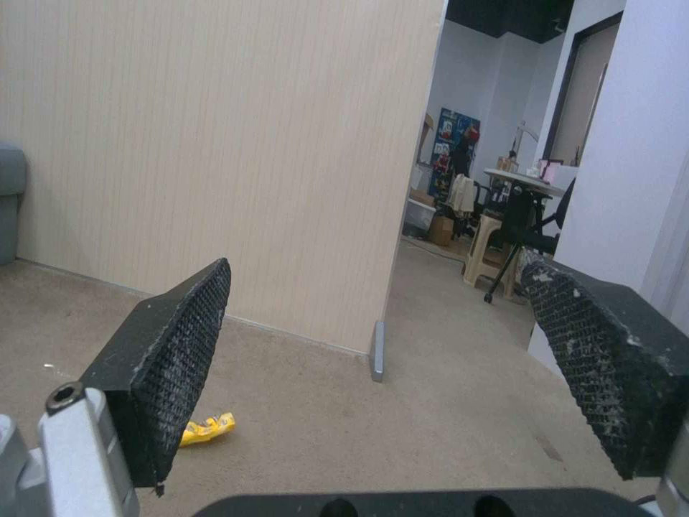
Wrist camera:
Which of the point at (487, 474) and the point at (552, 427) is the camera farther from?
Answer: The point at (552, 427).
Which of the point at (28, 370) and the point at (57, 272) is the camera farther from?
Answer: The point at (57, 272).
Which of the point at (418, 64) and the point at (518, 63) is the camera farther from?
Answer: The point at (518, 63).
